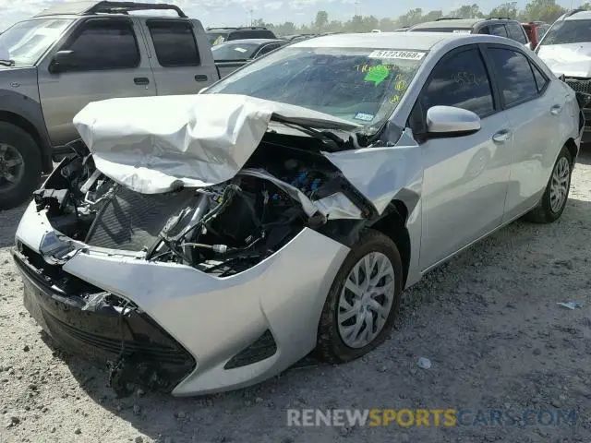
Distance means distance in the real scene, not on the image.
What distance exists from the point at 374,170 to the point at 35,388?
215 centimetres

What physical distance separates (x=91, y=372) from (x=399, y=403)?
1.68 meters

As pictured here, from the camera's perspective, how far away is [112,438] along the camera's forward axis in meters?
2.68

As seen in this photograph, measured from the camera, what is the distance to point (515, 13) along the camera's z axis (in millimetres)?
75688

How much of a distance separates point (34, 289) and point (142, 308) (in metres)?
0.84

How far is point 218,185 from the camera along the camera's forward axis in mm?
2951

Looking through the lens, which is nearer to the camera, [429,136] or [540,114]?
[429,136]

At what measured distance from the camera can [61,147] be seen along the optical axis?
261 inches

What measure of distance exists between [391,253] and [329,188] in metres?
0.64

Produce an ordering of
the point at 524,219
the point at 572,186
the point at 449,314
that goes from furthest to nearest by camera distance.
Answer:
the point at 572,186
the point at 524,219
the point at 449,314

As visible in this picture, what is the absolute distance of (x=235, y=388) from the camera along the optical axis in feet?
9.02

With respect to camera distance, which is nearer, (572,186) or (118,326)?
(118,326)

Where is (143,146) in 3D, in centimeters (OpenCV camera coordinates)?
(-84, -42, 317)

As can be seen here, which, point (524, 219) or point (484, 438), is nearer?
point (484, 438)

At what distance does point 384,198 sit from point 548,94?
2.71 meters

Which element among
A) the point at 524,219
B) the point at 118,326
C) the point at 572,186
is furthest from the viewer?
the point at 572,186

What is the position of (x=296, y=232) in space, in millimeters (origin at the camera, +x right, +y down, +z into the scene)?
(7, 53, 2871)

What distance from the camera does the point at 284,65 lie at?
4273mm

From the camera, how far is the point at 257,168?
308cm

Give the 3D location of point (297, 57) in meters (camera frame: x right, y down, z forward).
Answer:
(0.02, -1.23, 4.29)

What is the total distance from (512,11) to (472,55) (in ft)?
257

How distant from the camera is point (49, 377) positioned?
3.13 meters

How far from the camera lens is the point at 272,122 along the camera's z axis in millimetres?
3082
